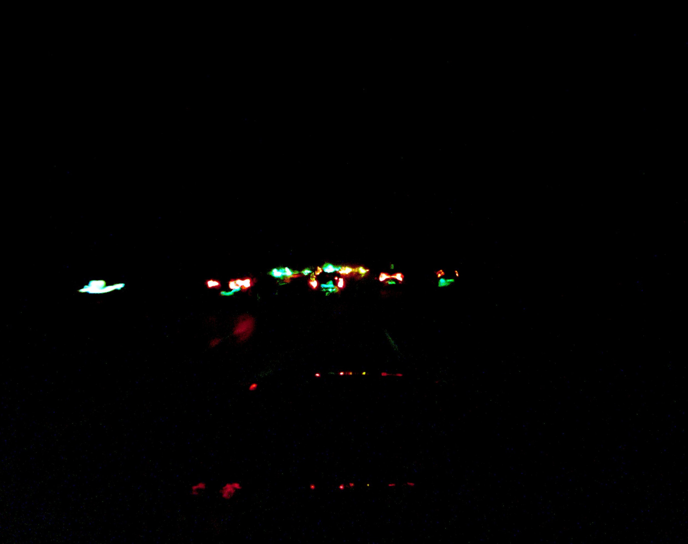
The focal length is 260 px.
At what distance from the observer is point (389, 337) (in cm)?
552

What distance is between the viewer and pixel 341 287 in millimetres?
11598

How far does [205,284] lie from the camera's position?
28.3 ft

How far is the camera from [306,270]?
448 inches

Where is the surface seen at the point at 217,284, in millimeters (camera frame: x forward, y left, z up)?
(8693, 4440, -471)

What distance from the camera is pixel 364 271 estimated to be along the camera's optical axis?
2675 inches

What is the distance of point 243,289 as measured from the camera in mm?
8934

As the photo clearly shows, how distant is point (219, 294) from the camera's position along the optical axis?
28.3ft

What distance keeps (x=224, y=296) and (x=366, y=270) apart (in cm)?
6010

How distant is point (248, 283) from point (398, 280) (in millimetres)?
11017

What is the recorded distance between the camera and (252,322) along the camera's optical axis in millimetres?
7295

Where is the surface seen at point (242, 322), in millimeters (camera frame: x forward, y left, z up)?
(7217, 2978, -1449)

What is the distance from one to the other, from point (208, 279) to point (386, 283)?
1145 centimetres

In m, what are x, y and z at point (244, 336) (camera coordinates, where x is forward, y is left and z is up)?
(5.87, 2.39, -1.48)

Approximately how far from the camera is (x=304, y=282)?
11.5 meters
